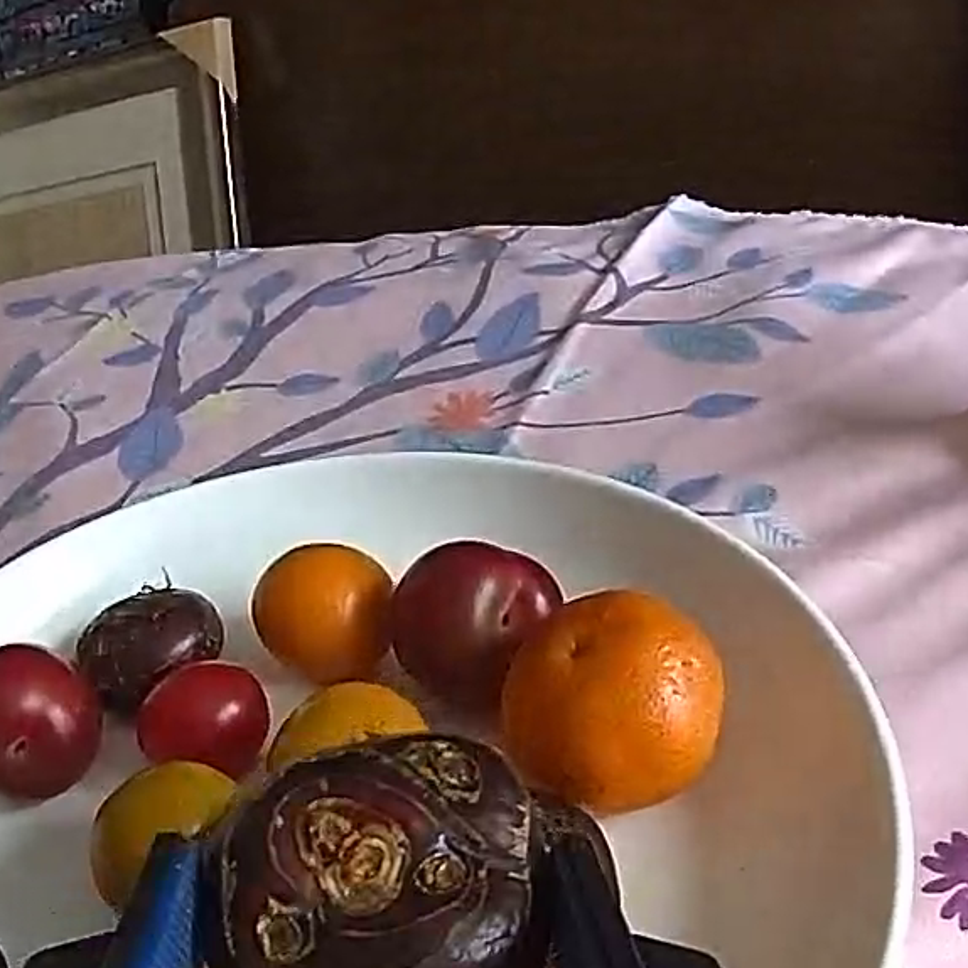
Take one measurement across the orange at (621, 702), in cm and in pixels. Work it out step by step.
Physical size ≈ 4.4 cm
Endpoints: (515, 658), (716, 742)
Size in the image = sqrt((716 - 515)^2 + (742 - 658)^2) = 218 px
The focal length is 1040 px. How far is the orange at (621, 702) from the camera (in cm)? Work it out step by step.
Depth = focal length * physical size / size in the image = 1040 * 4.4 / 218 = 21.0 cm
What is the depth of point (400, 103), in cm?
101.7
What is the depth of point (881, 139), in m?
0.86
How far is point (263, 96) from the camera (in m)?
1.06
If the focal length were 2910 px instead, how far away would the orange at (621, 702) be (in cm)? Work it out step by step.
Depth = focal length * physical size / size in the image = 2910 * 4.4 / 218 = 58.7 cm
